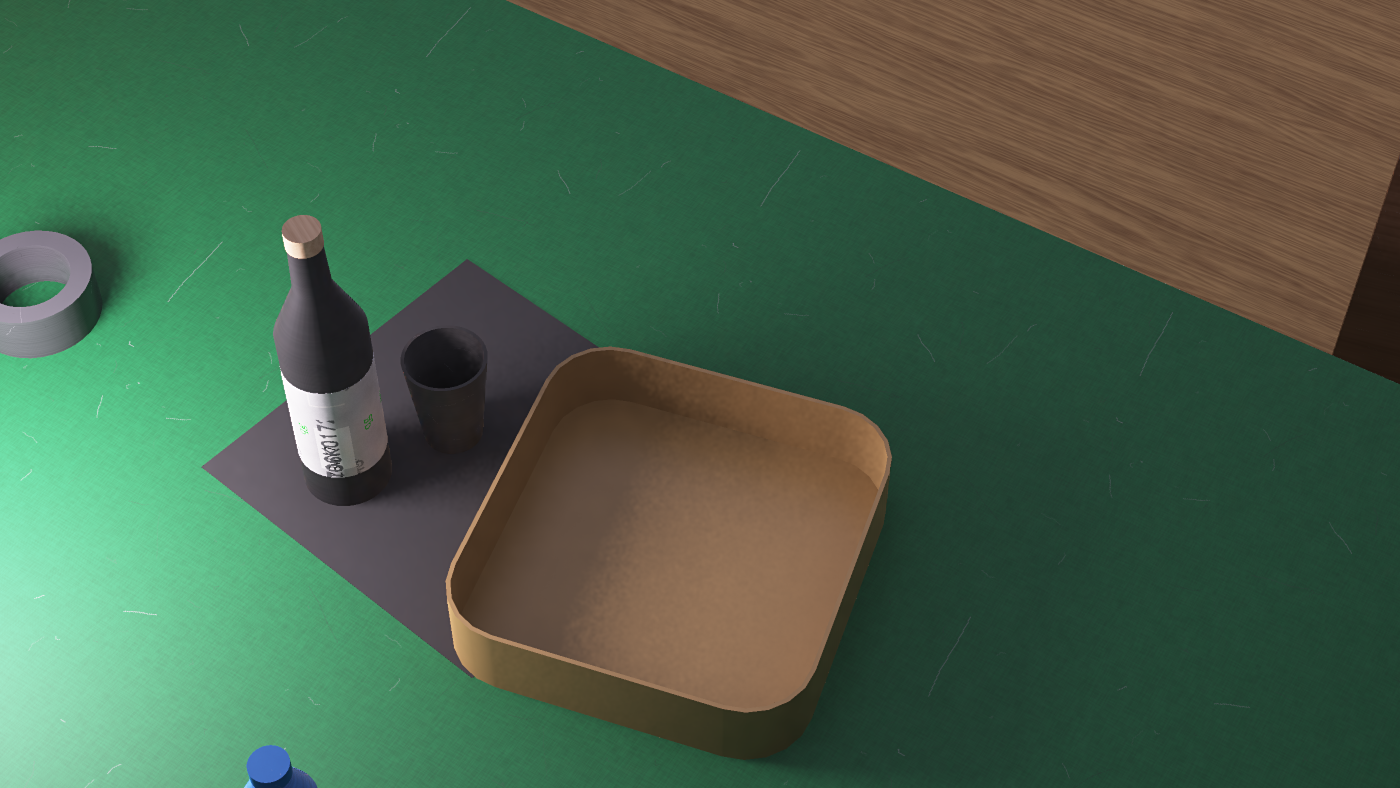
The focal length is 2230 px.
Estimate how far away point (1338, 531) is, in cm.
189.6
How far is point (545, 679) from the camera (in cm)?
175.7
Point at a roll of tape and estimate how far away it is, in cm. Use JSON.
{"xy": [52, 315], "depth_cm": 198.5}
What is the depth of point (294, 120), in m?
2.216
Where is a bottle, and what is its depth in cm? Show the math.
Position in the image: (329, 376)
Opposite edges: (281, 369), (372, 350)
Size in the image = √((372 − 281)² + (369 − 350)²) = 93 px
True size ≈ 7.4 cm
Distance = focal length × true size ÷ size in the image = 2230 × 7.4 ÷ 93 = 177.4 cm
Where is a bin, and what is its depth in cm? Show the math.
Position in the image: (671, 551)
Opposite edges: (488, 491), (853, 603)
Size in the image = √((853 − 488)² + (603 − 491)²) = 382 px
True size ≈ 31.6 cm
Distance = focal length × true size ÷ size in the image = 2230 × 31.6 ÷ 382 = 184.5 cm
